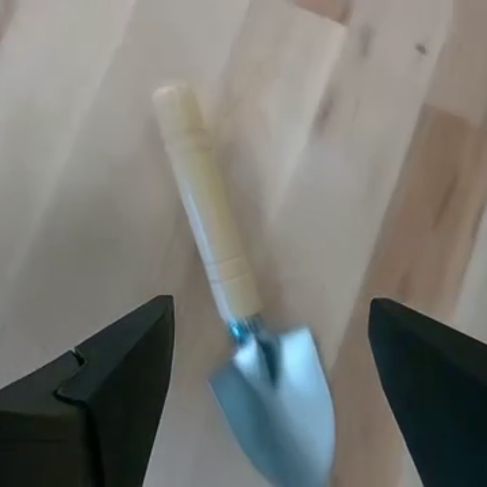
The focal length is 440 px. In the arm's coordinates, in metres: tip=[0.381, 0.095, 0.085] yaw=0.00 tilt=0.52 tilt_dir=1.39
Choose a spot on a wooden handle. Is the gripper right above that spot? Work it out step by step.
Wooden handle: pixel (186, 141)
Spot straight below the gripper: (243, 322)
Offset right in the image ≈ -0.023 m
Offset up in the image ≈ 0.067 m
Image right, in the arm's axes = (cos(yaw), sin(yaw)) = (cos(0.00), sin(0.00)) = (1.000, 0.000)
Image up, in the arm's axes = (-sin(yaw), cos(yaw)) = (0.000, 1.000)
Move = offset right · image right + offset up · image up = -0.023 · (1.000, 0.000) + 0.067 · (0.000, 1.000) = (-0.023, 0.067) m
Target = tip + move = (0.381, 0.095) + (-0.023, 0.067) = (0.358, 0.162) m
Distance to move = √((-0.023)² + 0.067²) = 0.071 m
Lined up (within 0.02 m)? 0.071 ≥ 0.02, so no
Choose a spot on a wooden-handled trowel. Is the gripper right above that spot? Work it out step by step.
Wooden-handled trowel: pixel (271, 387)
Spot straight below the gripper: (243, 322)
Offset right in the image ≈ 0.013 m
Offset up in the image ≈ -0.026 m
Image right, in the arm's axes = (cos(yaw), sin(yaw)) = (cos(0.00), sin(0.00)) = (1.000, 0.000)
Image up, in the arm's axes = (-sin(yaw), cos(yaw)) = (0.000, 1.000)
Move = offset right · image right + offset up · image up = 0.013 · (1.000, 0.000) + (-0.026) · (0.000, 1.000) = (0.013, -0.026) m
Target = tip + move = (0.381, 0.095) + (0.013, -0.026) = (0.394, 0.069) m
Distance to move = √(0.013² + (-0.026)²) = 0.029 m
Lined up (within 0.02 m)? 0.029 ≥ 0.02, so no
